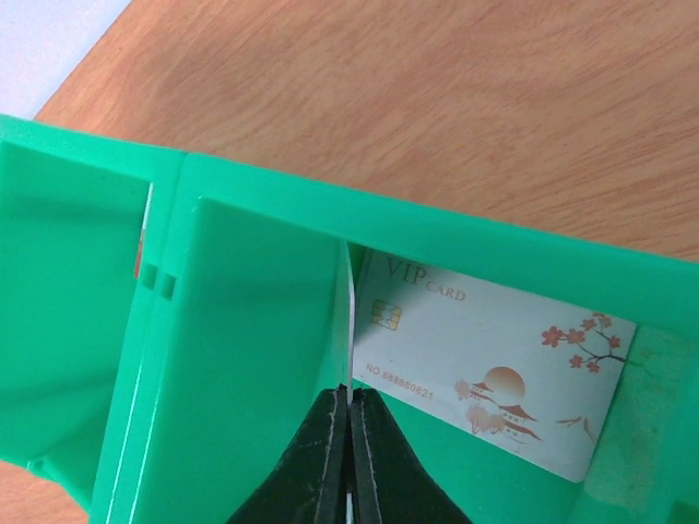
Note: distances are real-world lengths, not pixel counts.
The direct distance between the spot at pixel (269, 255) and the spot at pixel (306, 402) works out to seven centimetres.
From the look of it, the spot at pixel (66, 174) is nineteen centimetres from the camera.
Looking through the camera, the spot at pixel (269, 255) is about thirteen centimetres away.
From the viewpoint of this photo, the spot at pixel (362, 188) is seventeen centimetres away.
